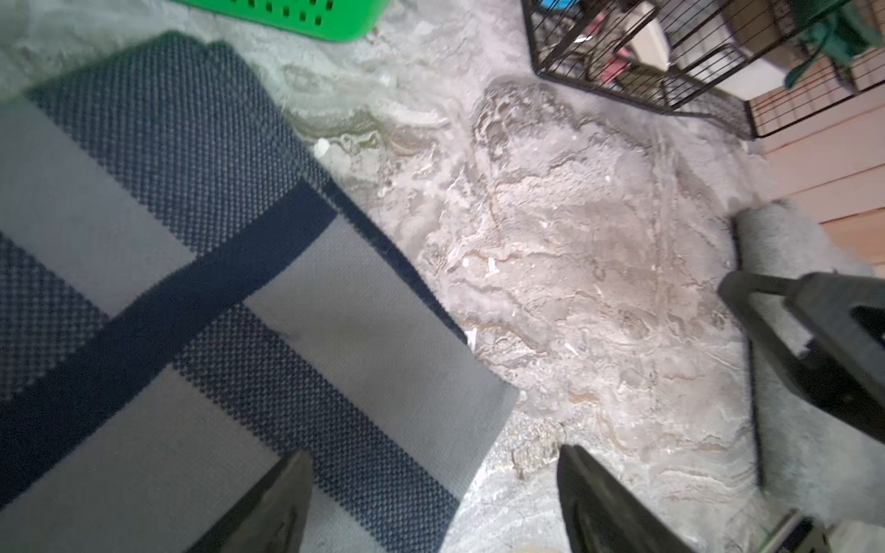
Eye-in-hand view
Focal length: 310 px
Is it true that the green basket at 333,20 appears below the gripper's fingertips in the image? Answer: no
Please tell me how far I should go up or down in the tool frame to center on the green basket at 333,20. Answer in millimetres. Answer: up 127 millimetres
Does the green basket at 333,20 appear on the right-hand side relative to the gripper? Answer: no
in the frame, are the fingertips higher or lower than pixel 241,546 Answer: higher
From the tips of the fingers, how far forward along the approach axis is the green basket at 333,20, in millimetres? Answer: 131 millimetres
